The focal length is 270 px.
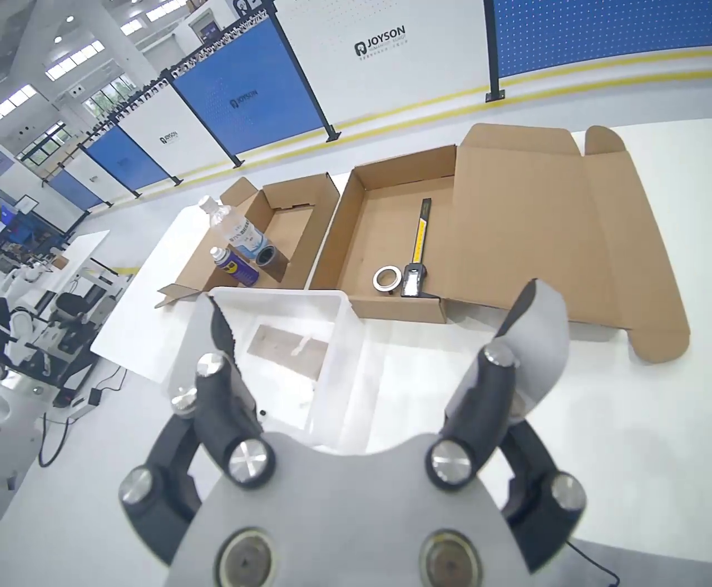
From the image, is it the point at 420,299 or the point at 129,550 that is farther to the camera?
the point at 129,550

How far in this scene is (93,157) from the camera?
4.163m

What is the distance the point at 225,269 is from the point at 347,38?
230.9 centimetres

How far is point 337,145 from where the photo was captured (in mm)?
2573

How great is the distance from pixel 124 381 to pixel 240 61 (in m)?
2.881

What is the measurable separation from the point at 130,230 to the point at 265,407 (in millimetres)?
4883

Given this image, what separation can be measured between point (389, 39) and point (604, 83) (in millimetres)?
1479

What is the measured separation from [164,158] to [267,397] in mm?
4802

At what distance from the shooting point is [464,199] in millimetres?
400

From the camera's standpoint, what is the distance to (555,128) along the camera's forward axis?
43.6cm

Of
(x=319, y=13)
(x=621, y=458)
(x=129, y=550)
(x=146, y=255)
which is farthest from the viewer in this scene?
(x=146, y=255)

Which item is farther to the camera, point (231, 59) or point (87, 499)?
point (231, 59)

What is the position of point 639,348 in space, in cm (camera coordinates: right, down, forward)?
(30.6, 6.9, 26.6)

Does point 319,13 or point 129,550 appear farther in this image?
point 319,13

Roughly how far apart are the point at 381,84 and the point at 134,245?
365.4cm

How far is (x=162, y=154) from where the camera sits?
376.7cm

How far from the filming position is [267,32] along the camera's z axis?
2035 mm

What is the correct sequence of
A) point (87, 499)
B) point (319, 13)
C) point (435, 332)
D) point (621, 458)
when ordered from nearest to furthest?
1. point (621, 458)
2. point (435, 332)
3. point (87, 499)
4. point (319, 13)

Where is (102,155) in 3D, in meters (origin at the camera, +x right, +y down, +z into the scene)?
(-4.176, -2.118, 4.100)

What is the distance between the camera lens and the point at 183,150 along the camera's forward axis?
11.771 ft

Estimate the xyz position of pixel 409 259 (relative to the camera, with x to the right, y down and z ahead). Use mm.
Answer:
(95, -42, 462)

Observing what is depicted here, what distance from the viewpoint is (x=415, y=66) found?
1979 mm

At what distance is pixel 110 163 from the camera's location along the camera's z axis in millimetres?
4222
